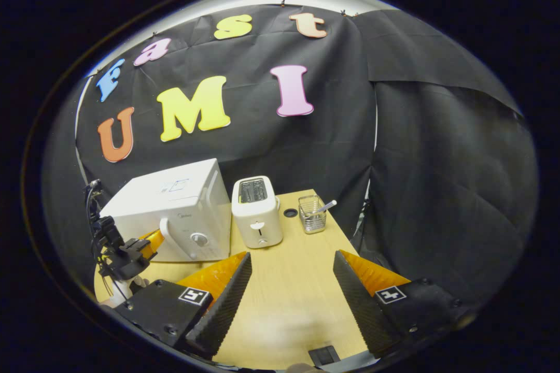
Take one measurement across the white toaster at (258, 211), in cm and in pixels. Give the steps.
True size: about 12.3 cm
Opposite edges: (233, 214), (278, 210)
Size in pixels = sqrt((278 - 233)^2 + (214 - 210)^2) = 45 px
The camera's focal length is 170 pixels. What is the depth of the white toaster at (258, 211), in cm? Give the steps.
Depth = focal length * true size / size in pixels = 170 * 12.3 / 45 = 46.5 cm
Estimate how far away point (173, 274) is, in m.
0.38
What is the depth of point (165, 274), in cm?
37.4
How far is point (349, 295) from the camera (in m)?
0.09
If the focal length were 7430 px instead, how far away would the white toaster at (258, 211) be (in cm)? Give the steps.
Depth = focal length * true size / size in pixels = 7430 * 12.3 / 45 = 2030.9 cm
